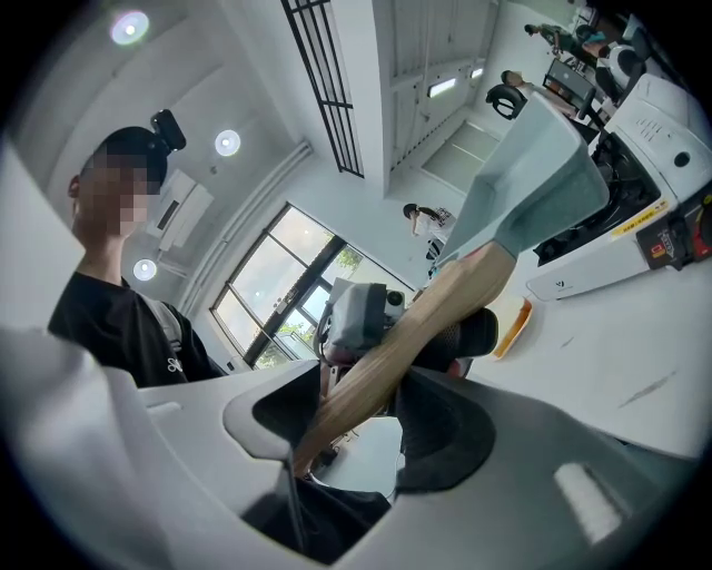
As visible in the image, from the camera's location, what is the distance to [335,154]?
115.97 inches

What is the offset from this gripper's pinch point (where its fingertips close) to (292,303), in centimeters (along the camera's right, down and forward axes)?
(-130.7, 37.0, 310.6)

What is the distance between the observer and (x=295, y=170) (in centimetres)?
349.8

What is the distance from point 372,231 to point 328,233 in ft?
3.110

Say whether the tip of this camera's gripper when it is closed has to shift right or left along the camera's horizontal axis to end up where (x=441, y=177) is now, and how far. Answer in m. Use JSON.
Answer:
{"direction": "right", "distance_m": 1.817}

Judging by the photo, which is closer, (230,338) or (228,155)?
(228,155)

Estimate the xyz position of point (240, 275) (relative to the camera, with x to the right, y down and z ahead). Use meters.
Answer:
(-2.846, -0.163, 3.608)

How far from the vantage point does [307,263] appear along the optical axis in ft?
11.113

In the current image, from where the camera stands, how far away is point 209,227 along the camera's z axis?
3.171 metres

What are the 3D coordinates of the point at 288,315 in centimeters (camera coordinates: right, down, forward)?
(-139.7, 67.5, 321.9)

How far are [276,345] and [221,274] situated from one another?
7.286 ft

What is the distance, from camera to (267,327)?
319.5cm

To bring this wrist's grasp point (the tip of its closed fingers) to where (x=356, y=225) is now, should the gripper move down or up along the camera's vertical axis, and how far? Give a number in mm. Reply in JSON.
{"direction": "up", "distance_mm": 1153}

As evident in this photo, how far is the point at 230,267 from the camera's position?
3.514 metres

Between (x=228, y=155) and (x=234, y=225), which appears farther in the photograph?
(x=234, y=225)

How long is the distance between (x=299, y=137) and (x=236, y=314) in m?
4.385

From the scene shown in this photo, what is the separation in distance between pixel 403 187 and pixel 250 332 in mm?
4507

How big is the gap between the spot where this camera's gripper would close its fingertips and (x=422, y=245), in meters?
3.073

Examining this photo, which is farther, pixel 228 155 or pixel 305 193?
pixel 305 193

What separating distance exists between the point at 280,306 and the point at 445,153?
516.1 centimetres

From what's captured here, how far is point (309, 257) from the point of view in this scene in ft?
11.167

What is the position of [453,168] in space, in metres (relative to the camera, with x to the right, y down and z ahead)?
(2.179, -2.594, 3.101)

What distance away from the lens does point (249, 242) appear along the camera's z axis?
3.569 meters

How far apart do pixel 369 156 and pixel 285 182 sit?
2303 millimetres

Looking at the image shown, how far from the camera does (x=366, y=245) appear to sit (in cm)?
306.7
